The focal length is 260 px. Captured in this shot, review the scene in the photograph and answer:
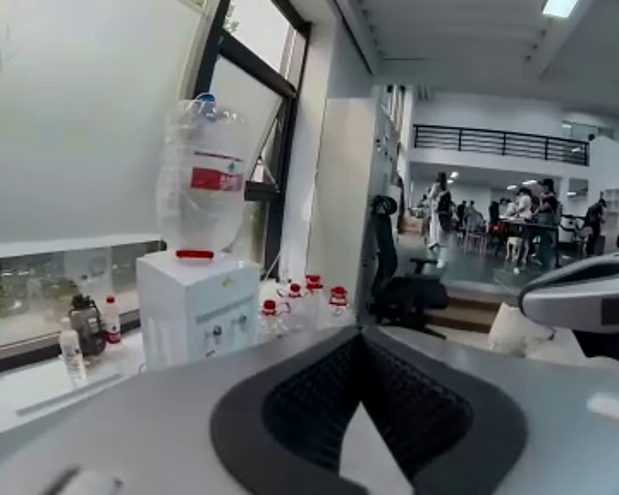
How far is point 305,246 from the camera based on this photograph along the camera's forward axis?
6.543 feet

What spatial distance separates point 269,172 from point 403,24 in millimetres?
1945

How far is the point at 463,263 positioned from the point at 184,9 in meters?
4.158

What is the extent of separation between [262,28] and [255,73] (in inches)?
17.22

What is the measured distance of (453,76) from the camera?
224.7 centimetres

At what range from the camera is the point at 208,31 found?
1.030m

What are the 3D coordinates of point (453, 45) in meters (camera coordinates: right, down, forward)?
(1.426, -2.083, 1.905)

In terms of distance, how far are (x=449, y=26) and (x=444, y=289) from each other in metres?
2.412

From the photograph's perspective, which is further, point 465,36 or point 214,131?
point 465,36

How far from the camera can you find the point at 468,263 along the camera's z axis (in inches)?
135.16

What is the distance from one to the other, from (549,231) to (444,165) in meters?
3.326

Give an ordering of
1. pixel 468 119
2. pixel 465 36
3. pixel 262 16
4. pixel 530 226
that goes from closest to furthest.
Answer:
pixel 262 16
pixel 465 36
pixel 530 226
pixel 468 119

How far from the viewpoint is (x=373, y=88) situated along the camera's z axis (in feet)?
9.314

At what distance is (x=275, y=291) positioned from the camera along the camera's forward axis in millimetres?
1847

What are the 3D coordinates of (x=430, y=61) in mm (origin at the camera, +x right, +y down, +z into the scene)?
(1354, -2169, 2308)

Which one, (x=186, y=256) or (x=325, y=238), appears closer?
(x=186, y=256)

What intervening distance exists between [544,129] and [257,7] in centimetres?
678.5

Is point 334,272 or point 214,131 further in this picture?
point 334,272

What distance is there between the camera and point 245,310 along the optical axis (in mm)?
882

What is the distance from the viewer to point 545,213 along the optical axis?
9.429 feet

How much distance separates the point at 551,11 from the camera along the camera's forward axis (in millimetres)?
772

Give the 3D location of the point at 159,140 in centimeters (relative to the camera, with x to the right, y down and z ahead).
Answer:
(-73.6, -48.2, 112.4)

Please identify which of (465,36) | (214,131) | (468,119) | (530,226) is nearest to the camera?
(214,131)
